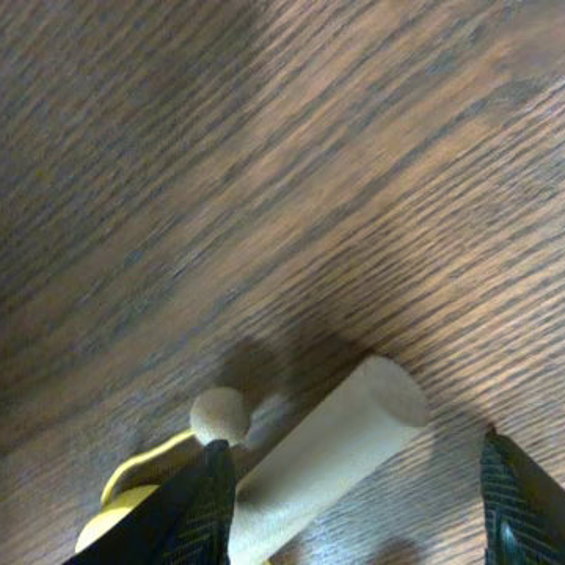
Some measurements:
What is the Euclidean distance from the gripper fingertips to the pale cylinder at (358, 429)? Distance is 0.6 inches.
